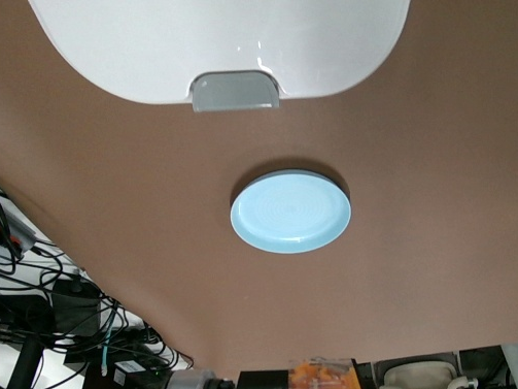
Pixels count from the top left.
The physical width of the blue plate comes out to 188 millimeters.
The actual distance between the blue plate at (x=291, y=211) and the box at (x=219, y=41) is close to 391 millimeters.
The camera is separated from the blue plate by 644 millimeters.
